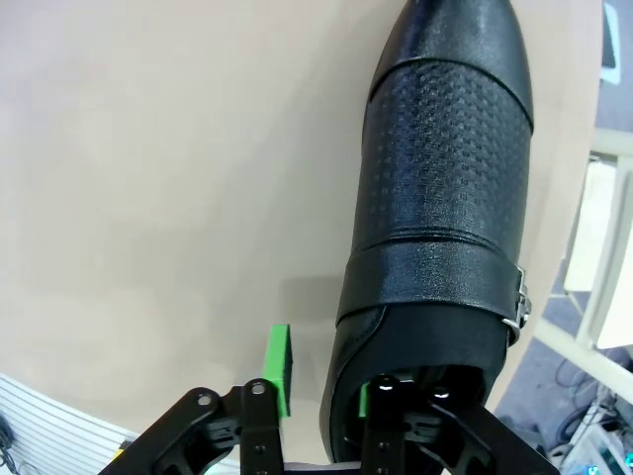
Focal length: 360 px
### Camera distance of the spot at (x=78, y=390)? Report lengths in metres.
0.25m

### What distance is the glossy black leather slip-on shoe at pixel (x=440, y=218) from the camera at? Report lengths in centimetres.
12cm

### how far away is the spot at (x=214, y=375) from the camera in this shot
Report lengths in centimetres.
23cm

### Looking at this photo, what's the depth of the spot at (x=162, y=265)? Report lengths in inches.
8in

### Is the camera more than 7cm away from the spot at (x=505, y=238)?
yep

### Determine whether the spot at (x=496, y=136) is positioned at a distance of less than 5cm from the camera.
nope

